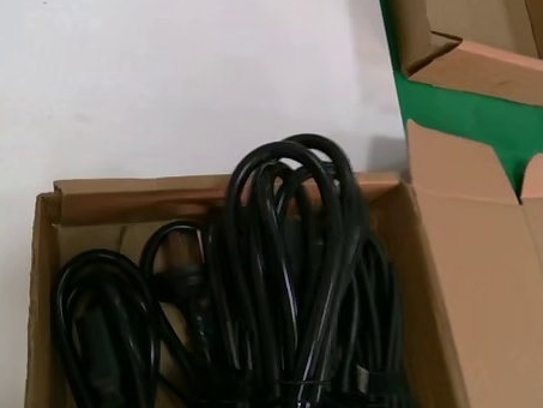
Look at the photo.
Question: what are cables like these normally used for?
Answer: Carrying electrical power to devices

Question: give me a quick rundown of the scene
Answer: An open cardboard box holding bundled black cables sits at the bottom of the view, with its flap folded out to the right. Part of another cardboard box is visible at the top right. The background is a white surface with a green area beside it.

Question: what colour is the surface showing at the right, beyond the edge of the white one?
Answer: It's green.

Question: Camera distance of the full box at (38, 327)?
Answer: The distance from the camera to the full box at (38, 327) is 7.0 inches.

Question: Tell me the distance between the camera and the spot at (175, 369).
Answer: The camera sees the spot at (175, 369) at a depth of 9.0 inches.

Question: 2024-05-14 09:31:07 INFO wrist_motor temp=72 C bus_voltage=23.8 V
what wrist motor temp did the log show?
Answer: 72 C

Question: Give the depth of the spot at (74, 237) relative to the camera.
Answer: In camera coordinates, the spot at (74, 237) has a depth of 9.1 inches.

